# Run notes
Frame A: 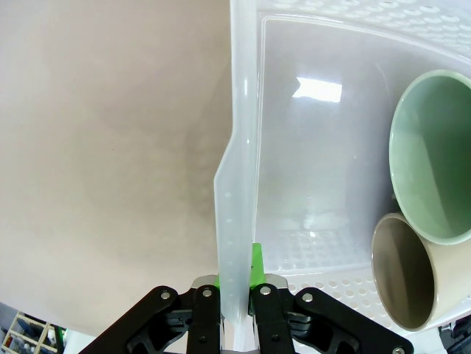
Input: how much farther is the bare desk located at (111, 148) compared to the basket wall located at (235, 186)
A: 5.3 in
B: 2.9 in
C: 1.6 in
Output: B
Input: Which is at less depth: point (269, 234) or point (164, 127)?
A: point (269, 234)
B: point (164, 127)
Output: B
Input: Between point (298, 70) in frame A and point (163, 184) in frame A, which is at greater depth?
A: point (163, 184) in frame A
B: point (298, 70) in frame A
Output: A
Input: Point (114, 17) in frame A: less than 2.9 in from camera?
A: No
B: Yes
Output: A
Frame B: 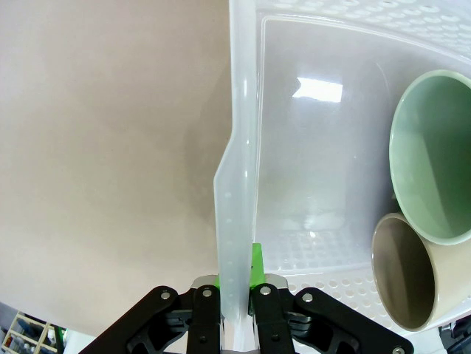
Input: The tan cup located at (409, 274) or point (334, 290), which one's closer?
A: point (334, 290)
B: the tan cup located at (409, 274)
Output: B
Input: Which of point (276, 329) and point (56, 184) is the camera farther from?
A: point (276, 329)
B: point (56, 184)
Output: B
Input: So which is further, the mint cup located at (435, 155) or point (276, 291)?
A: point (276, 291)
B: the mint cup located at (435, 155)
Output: B
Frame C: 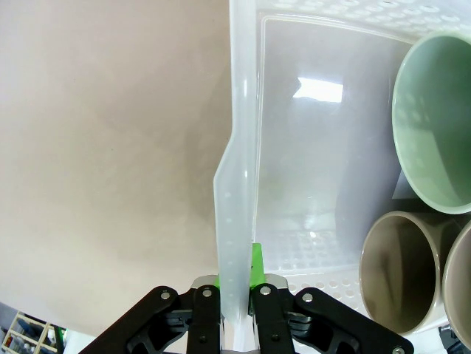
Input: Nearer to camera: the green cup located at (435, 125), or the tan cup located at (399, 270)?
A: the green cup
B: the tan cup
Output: A
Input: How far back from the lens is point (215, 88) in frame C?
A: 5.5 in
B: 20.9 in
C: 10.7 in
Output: A
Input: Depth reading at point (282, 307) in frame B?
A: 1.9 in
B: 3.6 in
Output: B
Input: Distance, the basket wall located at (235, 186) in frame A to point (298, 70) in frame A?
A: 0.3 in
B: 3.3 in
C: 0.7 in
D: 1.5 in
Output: B
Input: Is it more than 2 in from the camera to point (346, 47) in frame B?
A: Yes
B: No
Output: A
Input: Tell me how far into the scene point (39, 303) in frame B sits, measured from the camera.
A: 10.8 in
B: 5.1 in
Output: A
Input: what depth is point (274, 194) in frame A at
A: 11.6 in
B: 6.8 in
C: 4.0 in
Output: B
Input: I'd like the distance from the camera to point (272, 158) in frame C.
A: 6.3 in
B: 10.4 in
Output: A
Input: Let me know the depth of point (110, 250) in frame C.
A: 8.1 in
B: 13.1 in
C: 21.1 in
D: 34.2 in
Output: A
